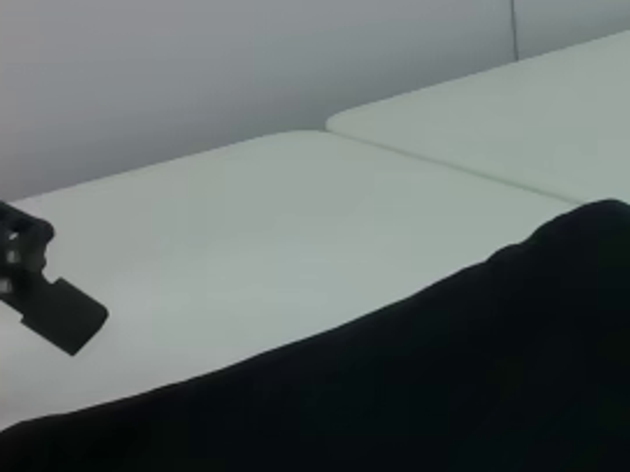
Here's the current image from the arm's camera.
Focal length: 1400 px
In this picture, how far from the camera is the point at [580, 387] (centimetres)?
44.4 cm
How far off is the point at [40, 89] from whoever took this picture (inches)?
32.1 in
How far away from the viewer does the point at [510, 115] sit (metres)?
0.800 m
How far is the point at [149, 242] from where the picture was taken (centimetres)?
66.5 cm
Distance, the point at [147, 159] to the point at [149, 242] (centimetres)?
19.6 cm
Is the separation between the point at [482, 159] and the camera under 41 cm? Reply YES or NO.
NO
